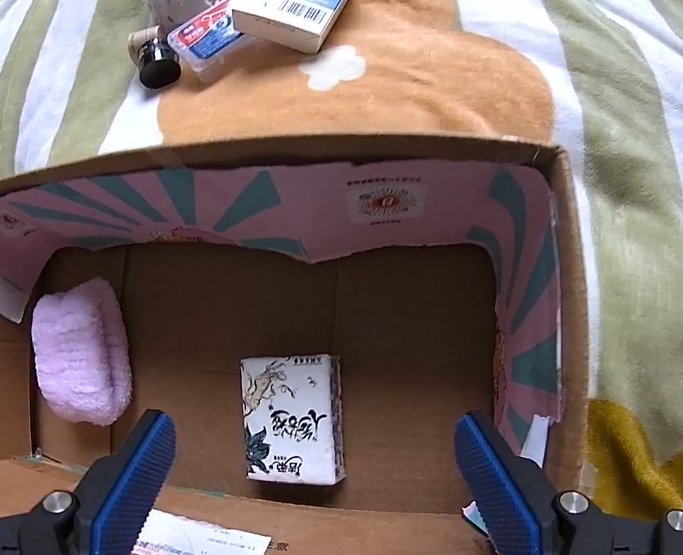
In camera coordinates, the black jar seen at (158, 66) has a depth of 27.6cm.
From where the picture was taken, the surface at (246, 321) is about 21.7cm away.
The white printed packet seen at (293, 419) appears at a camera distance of 18.4cm.
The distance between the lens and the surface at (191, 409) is 21.1cm.
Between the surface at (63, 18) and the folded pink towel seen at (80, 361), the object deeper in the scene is the surface at (63, 18).
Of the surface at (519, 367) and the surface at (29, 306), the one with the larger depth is the surface at (29, 306).
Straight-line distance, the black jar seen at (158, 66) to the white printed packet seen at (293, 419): 28.2cm.
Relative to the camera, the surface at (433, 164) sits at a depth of 13.3cm.
